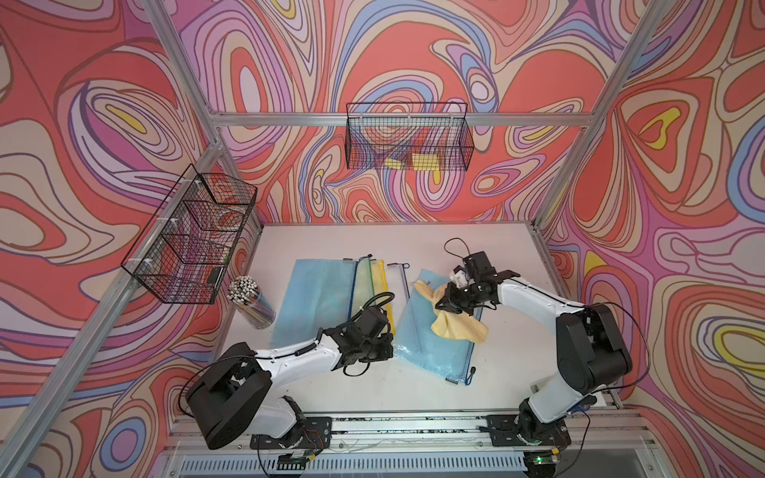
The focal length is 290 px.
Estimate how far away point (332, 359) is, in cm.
58.3
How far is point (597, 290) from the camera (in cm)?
93.5
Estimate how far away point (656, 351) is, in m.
0.725
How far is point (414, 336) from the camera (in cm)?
90.9
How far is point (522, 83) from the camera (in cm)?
85.0
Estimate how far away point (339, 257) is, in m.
1.105
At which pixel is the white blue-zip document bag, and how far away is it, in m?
(398, 275), 1.068 m
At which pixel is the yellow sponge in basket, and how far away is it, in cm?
(427, 159), 93.0 cm
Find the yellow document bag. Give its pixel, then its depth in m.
(379, 277), 1.052 m
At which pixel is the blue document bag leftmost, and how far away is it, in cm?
(316, 296), 101.3 cm
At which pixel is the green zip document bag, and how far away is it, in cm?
(363, 290), 101.2 cm
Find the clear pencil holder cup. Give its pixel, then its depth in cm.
(244, 292), 80.9 cm
